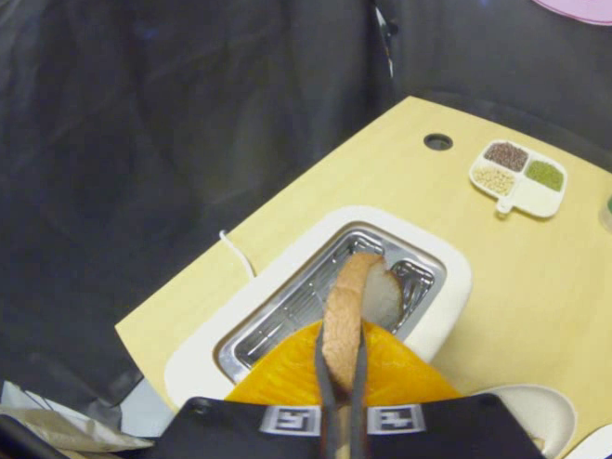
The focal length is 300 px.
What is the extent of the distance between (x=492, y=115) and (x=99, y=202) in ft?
2.835

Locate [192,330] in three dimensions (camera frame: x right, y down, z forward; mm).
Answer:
(-142, 142, 338)

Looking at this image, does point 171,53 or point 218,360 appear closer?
point 218,360

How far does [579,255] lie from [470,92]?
477 mm

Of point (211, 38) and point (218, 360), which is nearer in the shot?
point (218, 360)

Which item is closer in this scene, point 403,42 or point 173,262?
point 403,42

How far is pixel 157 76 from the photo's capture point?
0.427 m

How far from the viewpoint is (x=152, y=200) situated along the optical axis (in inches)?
22.56

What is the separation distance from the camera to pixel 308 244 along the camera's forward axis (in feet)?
0.672

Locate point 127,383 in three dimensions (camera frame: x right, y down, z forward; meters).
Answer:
(-0.716, 0.691, 0.879)

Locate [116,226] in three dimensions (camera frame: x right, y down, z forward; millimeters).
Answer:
(-402, 0, 553)

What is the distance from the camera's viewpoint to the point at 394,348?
110mm

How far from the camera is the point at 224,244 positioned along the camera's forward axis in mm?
417

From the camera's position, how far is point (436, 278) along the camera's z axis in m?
0.166

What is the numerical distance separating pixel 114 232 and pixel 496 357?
69.4 cm

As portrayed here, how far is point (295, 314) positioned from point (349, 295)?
0.207 feet

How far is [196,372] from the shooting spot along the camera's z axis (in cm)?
14.8

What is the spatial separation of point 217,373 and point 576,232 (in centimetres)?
47.1

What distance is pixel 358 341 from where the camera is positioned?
0.368ft

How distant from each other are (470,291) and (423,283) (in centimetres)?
3.0

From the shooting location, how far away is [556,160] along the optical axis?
0.402 metres

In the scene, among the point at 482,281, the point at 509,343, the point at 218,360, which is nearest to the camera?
the point at 218,360

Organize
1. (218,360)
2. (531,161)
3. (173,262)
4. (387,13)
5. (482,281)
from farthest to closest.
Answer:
(173,262) > (387,13) > (531,161) > (482,281) > (218,360)
